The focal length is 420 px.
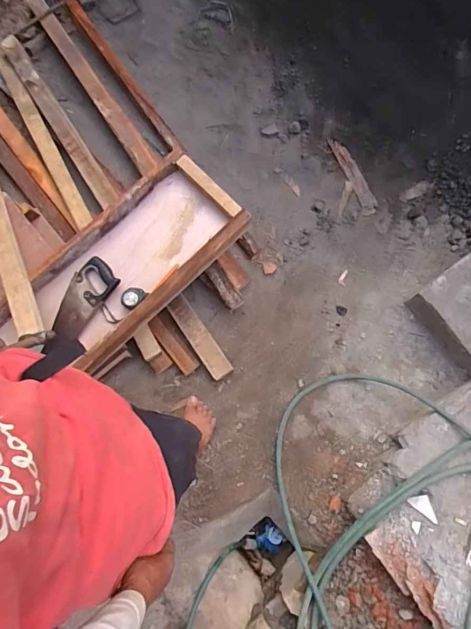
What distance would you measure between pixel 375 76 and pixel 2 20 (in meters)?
1.395

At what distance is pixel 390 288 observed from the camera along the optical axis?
1.347m

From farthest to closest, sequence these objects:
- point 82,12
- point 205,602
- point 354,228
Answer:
point 82,12 → point 354,228 → point 205,602

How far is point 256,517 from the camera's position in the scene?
1.295m

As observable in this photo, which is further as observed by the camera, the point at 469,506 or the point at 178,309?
the point at 178,309

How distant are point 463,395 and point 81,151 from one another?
1.437 meters

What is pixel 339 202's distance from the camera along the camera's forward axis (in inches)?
55.88

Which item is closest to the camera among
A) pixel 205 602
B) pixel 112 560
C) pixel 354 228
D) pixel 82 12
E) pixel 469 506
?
pixel 112 560

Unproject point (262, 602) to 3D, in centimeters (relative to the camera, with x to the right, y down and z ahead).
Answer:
(8.6, 87.8, 125.8)

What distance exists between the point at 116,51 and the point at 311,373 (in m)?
1.384

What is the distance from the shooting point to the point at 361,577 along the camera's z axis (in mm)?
1144

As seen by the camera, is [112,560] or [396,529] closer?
[112,560]

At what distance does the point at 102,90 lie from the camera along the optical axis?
1.481m

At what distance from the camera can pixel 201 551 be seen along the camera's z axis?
126.3 centimetres

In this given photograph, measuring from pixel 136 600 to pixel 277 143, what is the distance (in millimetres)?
1378

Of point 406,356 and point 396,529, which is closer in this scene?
point 396,529

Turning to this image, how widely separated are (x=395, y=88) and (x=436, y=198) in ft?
1.289

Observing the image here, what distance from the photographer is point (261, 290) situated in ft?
4.526

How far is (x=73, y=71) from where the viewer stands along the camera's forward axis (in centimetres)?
151.0

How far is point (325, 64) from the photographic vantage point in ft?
4.759

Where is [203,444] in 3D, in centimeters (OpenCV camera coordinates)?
(-9.7, 39.8, 127.7)

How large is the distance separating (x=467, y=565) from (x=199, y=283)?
42.34 inches

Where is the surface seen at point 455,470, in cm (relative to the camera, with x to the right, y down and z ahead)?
(59.4, 41.8, 108.8)
